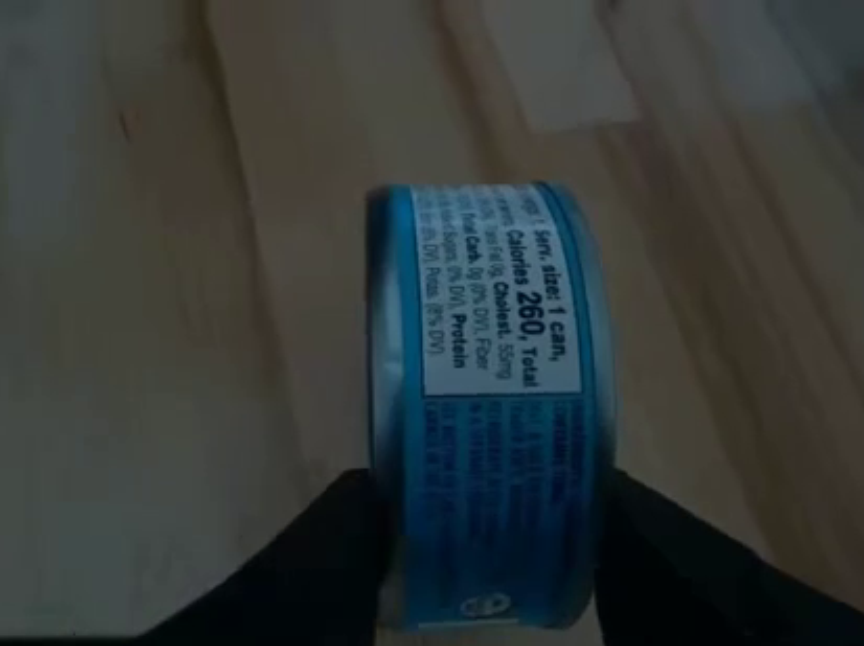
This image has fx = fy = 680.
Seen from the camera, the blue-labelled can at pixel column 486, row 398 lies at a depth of 0.092m.
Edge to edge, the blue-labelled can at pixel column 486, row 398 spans 0.034m.
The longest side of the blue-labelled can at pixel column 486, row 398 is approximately 0.068m.
